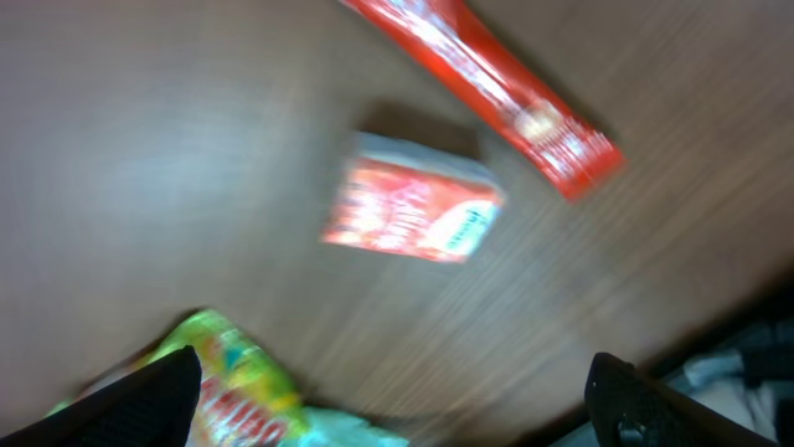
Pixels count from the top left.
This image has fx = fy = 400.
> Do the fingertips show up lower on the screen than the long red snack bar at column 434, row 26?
Yes.
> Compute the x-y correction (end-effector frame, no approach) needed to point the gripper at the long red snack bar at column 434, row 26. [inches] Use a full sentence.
Aligning the claw with the long red snack bar in the tool frame takes 0.6 inches to the right and 3.0 inches up.
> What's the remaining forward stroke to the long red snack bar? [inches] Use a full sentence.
The axial distance from the jaws to the long red snack bar is 3.7 inches.
